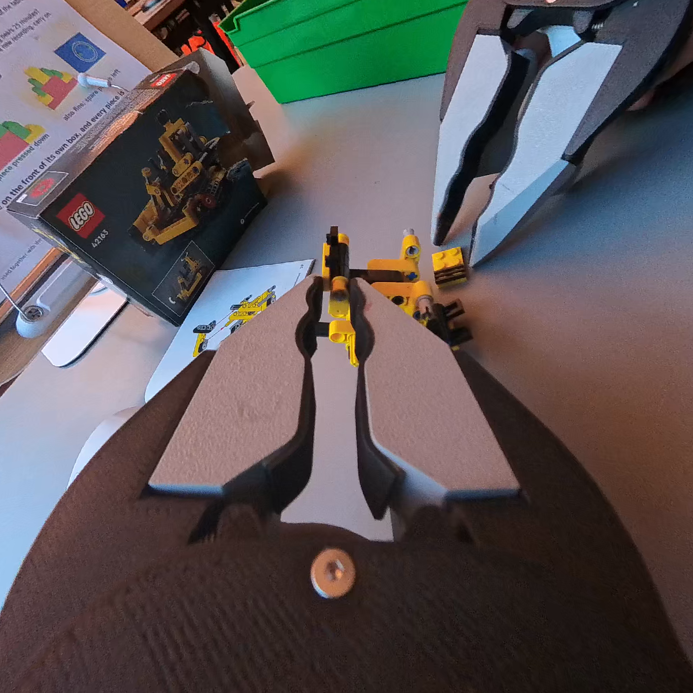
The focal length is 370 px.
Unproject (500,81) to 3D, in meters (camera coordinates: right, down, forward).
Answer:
(0.071, -0.123, 0.162)

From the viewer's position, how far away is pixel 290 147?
374mm

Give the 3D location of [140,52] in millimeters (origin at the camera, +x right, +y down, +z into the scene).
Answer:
(-187, -268, 307)

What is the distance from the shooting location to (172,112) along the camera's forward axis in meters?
0.23

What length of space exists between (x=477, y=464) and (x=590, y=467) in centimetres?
9.5

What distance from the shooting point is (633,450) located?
0.14 meters

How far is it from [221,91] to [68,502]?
308 millimetres

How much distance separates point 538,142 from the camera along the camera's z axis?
0.15 meters

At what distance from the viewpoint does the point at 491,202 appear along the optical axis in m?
0.17

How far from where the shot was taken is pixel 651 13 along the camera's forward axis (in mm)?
121

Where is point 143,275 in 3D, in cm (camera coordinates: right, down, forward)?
(-14.4, -5.2, 25.3)

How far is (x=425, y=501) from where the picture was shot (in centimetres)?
6.8

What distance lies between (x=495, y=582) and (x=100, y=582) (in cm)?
5.4

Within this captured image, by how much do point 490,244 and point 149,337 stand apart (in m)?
0.27

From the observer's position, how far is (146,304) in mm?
265

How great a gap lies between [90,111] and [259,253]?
0.18m

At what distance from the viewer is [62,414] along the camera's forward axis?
0.30 meters
